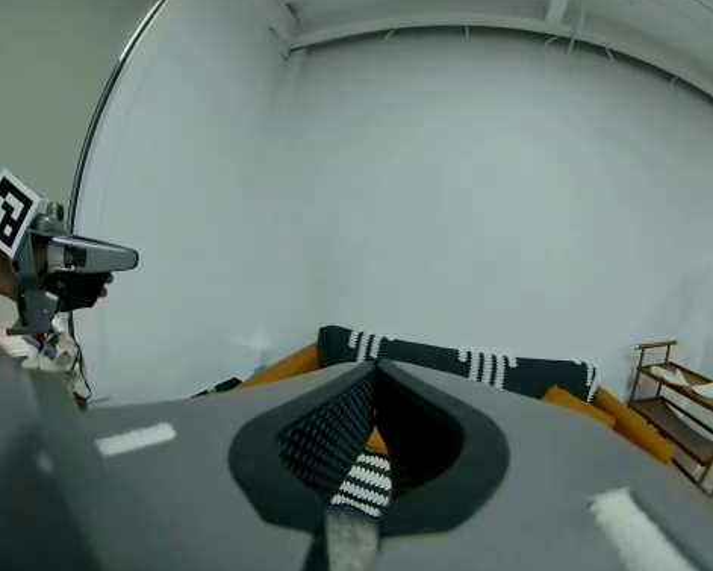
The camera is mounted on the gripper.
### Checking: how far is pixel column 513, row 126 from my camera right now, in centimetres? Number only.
91.1

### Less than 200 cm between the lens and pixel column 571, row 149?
yep

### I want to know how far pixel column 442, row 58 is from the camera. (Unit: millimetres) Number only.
988

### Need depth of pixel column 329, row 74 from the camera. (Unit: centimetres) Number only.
127.1

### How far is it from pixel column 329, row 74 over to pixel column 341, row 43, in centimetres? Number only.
35.2

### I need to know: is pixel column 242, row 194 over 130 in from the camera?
nope

